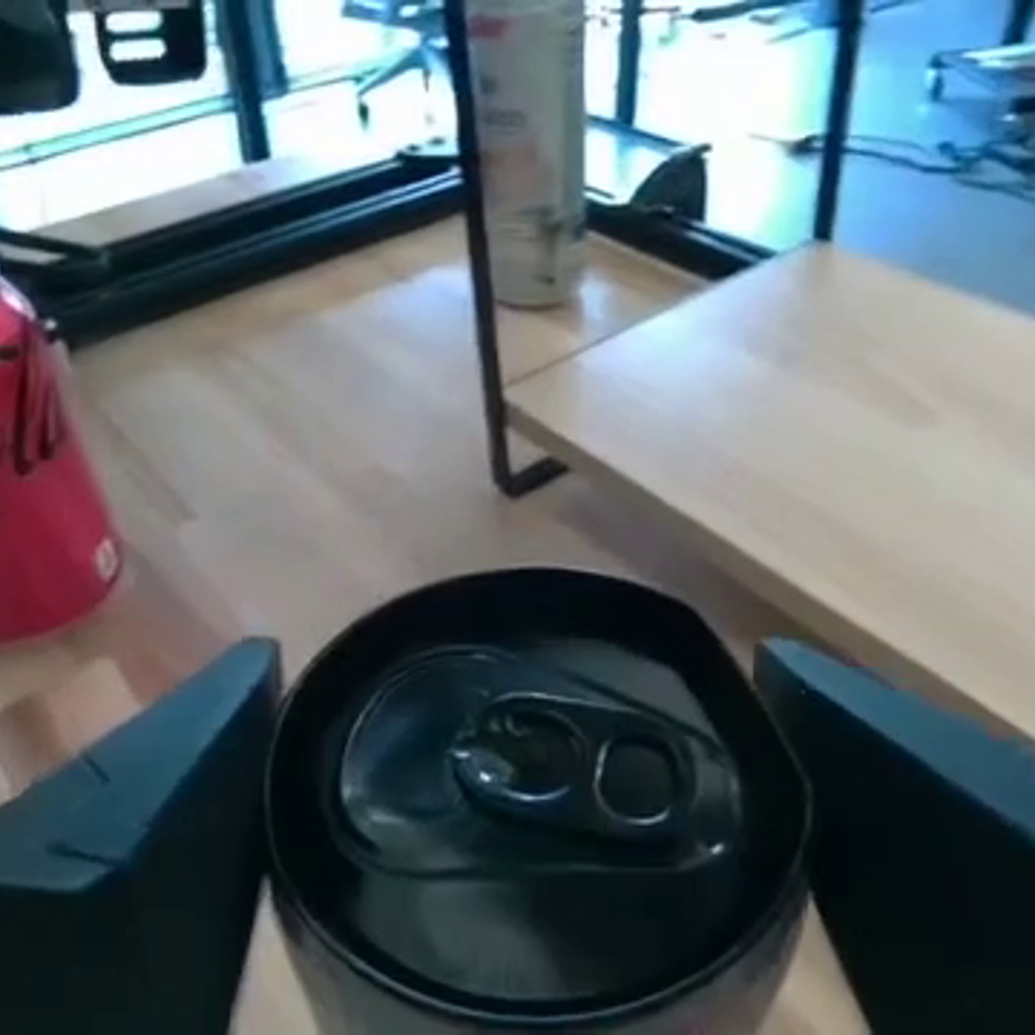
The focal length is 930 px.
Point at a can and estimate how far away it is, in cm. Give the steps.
Position in the image: (536, 789)
Opposite edges: (265, 802), (806, 802)
Size in pixels = 806 - 265 = 541 px
Real size: about 5.3 cm
Depth = focal length * real size / size in pixels = 930 * 5.3 / 541 = 9.1 cm
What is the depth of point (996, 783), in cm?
7.0
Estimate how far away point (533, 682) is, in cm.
10.4
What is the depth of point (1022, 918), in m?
0.064
